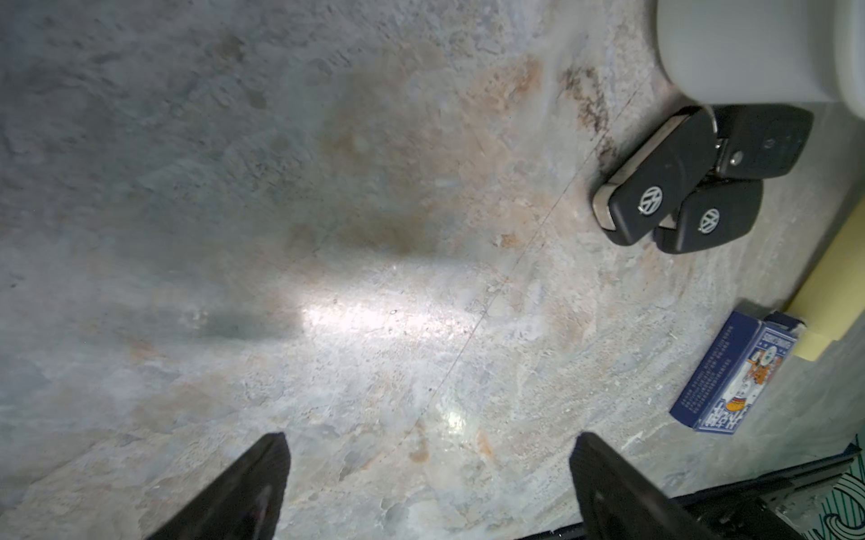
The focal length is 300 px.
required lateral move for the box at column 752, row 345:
right
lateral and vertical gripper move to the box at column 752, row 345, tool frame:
right: 229 millimeters, down: 50 millimeters
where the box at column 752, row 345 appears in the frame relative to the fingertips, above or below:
above
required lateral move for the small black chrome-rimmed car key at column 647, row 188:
right
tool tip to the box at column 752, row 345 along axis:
106 millimeters
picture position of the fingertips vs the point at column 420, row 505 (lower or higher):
higher
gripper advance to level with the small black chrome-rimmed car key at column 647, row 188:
77 millimeters
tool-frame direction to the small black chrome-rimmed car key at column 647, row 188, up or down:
up
